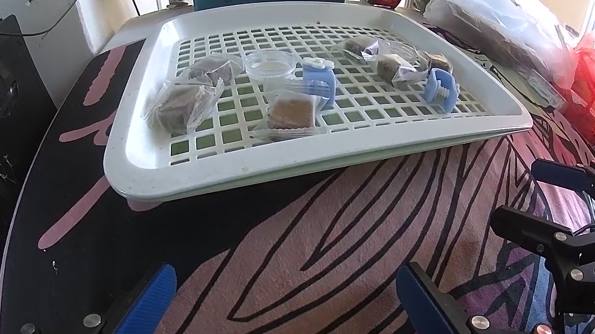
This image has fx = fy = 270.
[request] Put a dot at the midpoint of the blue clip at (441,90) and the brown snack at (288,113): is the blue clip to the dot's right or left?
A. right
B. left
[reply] A
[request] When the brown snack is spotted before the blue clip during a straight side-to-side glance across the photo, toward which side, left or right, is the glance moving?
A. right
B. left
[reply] A
